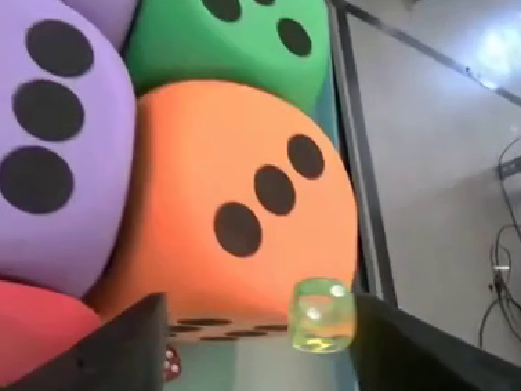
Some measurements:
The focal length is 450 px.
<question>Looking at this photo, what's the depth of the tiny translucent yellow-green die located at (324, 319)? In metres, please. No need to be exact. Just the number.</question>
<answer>0.10</answer>
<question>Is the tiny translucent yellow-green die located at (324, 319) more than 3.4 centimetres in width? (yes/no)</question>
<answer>No</answer>
